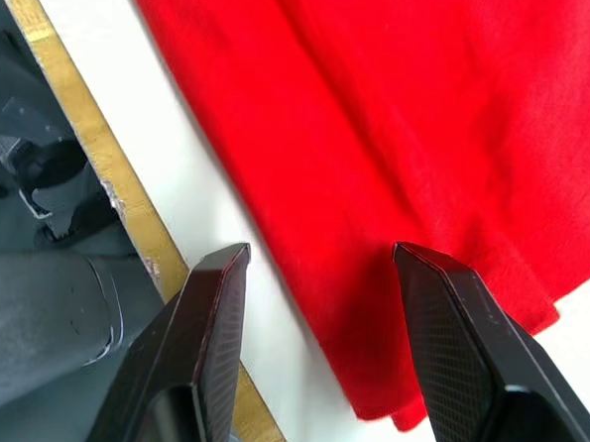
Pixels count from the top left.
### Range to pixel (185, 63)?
I'd estimate 4.3 inches.

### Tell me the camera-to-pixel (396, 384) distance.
3.8 inches from the camera.

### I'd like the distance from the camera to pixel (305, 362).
Roughly 4.0 inches.

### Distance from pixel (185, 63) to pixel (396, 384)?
It comes to 4.0 inches.

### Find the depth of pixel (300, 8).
Close to 4.2 inches.

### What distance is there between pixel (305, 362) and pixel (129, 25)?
Roughly 4.3 inches.

